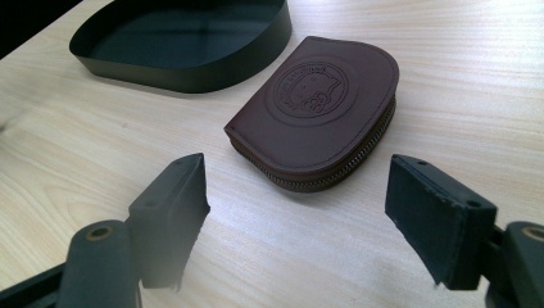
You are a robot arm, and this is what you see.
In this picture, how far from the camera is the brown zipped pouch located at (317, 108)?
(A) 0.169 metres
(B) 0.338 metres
(A) 0.169 metres
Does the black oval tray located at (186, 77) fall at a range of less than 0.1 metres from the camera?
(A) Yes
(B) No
(B) No
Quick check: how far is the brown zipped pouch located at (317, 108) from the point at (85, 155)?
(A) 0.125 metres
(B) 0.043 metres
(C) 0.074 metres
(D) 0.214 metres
(D) 0.214 metres
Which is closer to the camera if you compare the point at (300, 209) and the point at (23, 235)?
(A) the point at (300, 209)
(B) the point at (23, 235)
(A) the point at (300, 209)
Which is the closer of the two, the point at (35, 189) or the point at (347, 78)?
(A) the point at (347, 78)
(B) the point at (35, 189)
(A) the point at (347, 78)
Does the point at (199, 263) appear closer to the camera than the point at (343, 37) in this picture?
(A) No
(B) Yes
(B) Yes
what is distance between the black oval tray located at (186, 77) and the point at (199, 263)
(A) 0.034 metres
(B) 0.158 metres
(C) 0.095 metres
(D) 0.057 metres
(B) 0.158 metres
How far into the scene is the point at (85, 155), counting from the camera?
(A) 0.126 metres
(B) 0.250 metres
(B) 0.250 metres
